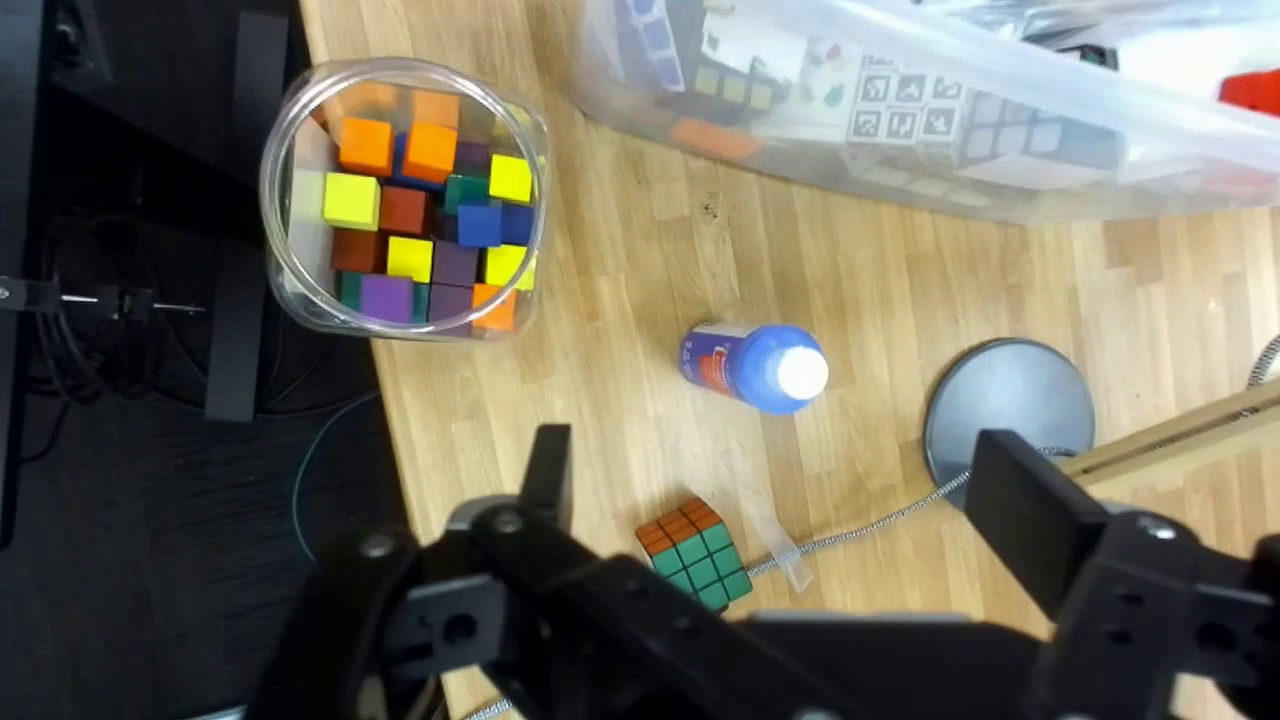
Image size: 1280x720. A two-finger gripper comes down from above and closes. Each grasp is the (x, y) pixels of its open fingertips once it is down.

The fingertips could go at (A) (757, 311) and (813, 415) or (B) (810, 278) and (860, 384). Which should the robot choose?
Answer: A

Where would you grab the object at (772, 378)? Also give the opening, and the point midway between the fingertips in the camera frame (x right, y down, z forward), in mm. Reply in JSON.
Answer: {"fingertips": [[778, 300], [787, 435]], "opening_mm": 78, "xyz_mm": [81, 3, 416]}

